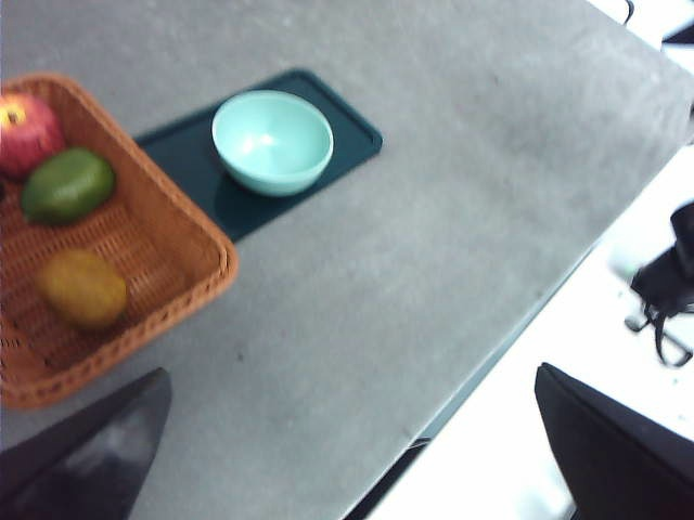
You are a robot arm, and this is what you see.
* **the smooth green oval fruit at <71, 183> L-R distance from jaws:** left 24 centimetres
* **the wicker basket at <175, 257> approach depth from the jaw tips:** 32 centimetres
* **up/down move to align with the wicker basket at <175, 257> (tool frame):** down 8 centimetres
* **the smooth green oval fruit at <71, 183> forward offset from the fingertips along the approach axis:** 31 centimetres
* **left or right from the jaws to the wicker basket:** left
